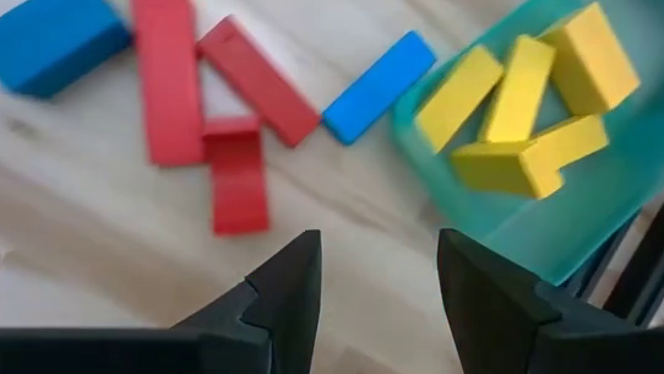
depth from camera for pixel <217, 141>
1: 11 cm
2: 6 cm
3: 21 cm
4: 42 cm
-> 3
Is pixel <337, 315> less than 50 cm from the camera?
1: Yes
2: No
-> 1
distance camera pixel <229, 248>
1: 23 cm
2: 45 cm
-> 1
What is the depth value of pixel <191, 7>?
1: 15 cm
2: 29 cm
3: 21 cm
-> 3
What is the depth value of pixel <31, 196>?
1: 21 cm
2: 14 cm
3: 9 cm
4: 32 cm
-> 1
